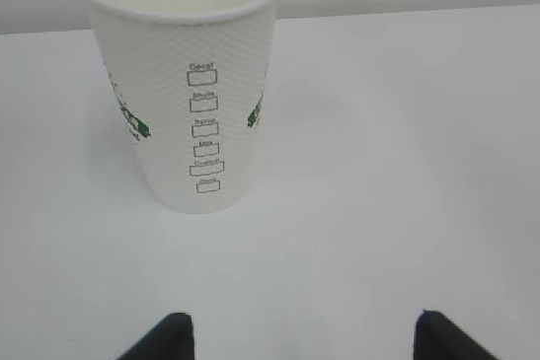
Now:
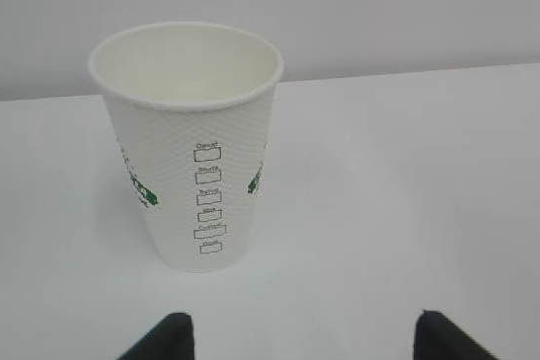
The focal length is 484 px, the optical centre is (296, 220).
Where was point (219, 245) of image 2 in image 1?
[217, 183]
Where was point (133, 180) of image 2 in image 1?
[123, 109]
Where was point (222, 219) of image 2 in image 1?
[220, 154]
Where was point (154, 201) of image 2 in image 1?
[146, 133]
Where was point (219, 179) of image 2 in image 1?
[216, 107]
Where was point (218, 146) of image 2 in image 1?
[214, 68]
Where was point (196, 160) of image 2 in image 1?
[190, 84]
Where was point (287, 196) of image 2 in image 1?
[289, 137]
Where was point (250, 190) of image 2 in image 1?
[249, 124]
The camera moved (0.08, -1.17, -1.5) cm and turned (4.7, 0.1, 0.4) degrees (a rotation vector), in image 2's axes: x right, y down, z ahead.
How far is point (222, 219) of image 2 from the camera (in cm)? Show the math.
Match in image 1: (220, 154)
Lens distortion: small
Corrected for the turn = (220, 154) rotated by (-4.7, -0.1, -0.4) degrees = (219, 195)
Disparity in y = 195 - 219 = -24 px
Pixels from centre = 195 - 220 = -25 px
Depth = (focal length × move down - pixels from centre × move ahead) / disparity = (484 × (-1.17) - (-25) × (-1.5)) / (-24) = (-566.28 - 37.5) / (-24) = -603.78 / (-24) = 25.2 cm
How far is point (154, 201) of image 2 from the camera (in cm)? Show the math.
Match in image 1: (146, 133)
Lens distortion: small
Corrected for the turn = (146, 133) rotated by (-4.7, -0.1, -0.4) degrees = (146, 174)
Disparity in y = 174 - 201 = -27 px
Pixels from centre = 174 - 220 = -46 px
Depth = (focal length × move down - pixels from centre × move ahead) / disparity = (484 × (-1.17) - (-46) × (-1.5)) / (-27) = (-566.28 - 69) / (-27) = -635.28 / (-27) = 23.5 cm
